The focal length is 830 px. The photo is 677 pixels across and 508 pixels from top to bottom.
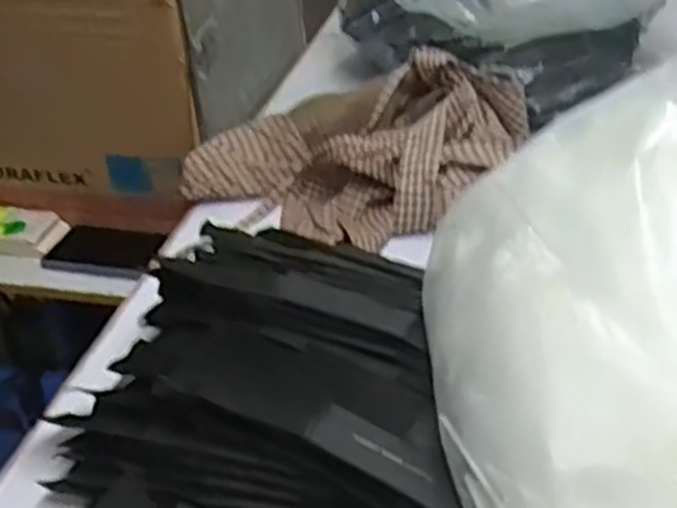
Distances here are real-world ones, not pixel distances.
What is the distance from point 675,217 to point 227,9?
2.044 feet

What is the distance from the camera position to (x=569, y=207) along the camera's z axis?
1.440ft

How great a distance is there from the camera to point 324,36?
1168mm

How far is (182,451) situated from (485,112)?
0.460 meters

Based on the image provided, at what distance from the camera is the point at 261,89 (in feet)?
3.271

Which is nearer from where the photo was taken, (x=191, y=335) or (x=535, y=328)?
(x=535, y=328)

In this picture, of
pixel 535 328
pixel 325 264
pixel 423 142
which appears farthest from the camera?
pixel 423 142

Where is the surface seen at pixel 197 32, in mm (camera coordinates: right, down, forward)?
(-136, -214, 806)

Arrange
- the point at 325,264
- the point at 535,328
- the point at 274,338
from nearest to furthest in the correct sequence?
the point at 535,328 → the point at 274,338 → the point at 325,264

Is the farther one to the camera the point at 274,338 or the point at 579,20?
the point at 579,20

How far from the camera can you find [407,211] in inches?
29.77

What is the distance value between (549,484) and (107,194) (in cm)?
64.1

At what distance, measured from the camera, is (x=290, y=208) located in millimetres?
808

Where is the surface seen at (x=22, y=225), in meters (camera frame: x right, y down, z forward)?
(-0.349, -0.032, 0.927)

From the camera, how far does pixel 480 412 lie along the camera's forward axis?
450mm

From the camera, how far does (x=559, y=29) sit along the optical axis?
2.967 feet

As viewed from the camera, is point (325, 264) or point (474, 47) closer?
point (325, 264)

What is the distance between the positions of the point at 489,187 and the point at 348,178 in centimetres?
31.0

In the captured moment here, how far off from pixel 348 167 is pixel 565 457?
43.1cm

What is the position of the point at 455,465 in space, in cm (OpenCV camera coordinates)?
(6.6, 11.9, 46.7)

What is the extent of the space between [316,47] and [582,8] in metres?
0.399

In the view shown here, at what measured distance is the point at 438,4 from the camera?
895 mm

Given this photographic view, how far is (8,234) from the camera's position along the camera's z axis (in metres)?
0.925
